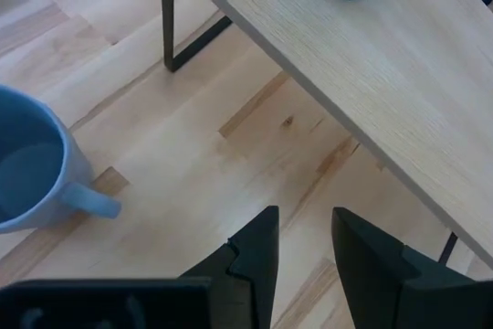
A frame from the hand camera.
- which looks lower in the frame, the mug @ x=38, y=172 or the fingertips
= the fingertips
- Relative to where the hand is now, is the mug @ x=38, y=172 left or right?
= left
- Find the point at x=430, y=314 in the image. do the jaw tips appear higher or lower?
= higher
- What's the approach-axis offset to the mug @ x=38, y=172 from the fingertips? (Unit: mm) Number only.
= 142
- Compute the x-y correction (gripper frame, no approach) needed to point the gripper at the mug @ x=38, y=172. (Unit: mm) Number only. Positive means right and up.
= [-222, -36]
